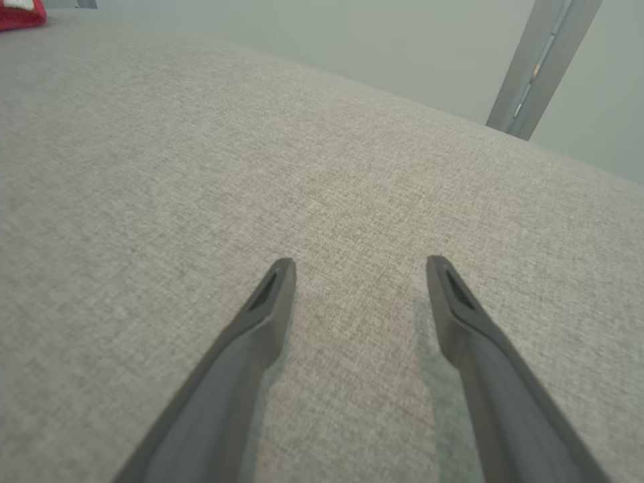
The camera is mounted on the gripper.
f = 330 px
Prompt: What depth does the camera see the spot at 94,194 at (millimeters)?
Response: 144 mm

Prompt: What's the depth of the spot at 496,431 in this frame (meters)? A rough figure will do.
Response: 0.06 m

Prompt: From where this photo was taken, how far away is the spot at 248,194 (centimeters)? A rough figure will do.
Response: 15 cm

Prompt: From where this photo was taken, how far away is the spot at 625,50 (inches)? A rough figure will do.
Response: 14 in

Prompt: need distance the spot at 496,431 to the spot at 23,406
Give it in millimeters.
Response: 114 mm

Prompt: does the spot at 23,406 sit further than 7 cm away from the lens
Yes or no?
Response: yes

